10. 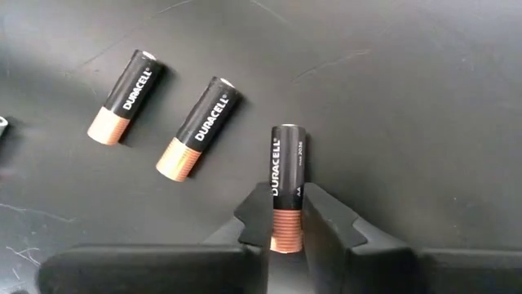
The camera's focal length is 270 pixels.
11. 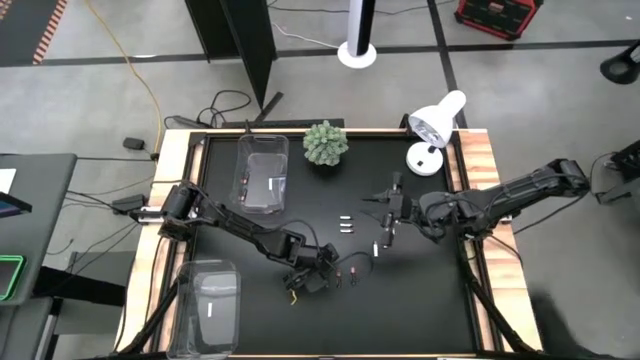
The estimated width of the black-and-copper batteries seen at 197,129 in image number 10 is 1.3 cm.
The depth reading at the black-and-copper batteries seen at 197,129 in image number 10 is 10.3 cm.
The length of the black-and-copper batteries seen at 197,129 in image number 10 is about 4.5 cm.
